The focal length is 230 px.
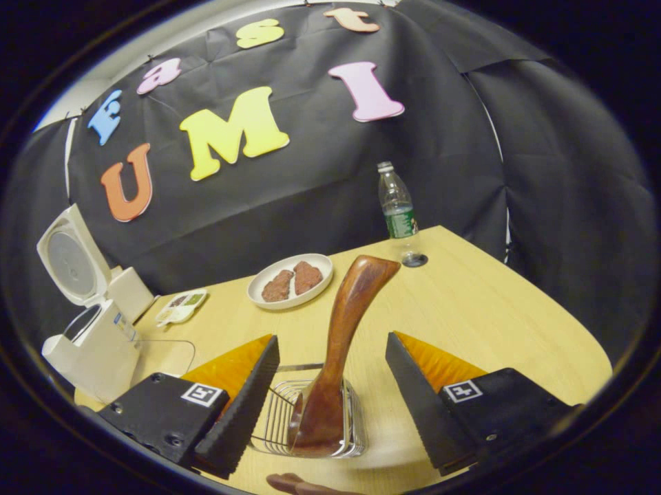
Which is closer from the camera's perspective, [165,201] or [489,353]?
[489,353]

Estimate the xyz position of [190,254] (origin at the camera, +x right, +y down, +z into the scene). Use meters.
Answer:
(-0.499, 0.027, 0.676)

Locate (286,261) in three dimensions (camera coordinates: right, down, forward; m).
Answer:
(-0.118, 0.043, 0.582)

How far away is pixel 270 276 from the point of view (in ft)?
1.823

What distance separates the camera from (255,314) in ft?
1.381

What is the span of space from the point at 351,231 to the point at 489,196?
55.2 centimetres

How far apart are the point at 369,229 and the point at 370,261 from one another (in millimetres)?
571

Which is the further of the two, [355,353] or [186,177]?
[186,177]

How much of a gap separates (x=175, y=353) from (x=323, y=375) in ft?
1.330

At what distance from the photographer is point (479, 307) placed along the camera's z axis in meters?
0.267

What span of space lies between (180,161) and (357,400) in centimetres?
86.6

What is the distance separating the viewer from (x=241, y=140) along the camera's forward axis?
23.08 inches

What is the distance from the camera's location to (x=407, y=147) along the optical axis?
1.972ft

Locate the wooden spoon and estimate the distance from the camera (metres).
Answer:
[339, 344], 0.130 metres

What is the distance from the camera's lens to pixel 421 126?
571 millimetres

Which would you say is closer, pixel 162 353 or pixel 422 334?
pixel 422 334

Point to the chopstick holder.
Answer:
[279, 419]

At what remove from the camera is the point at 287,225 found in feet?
2.206

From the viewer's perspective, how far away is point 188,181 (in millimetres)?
606
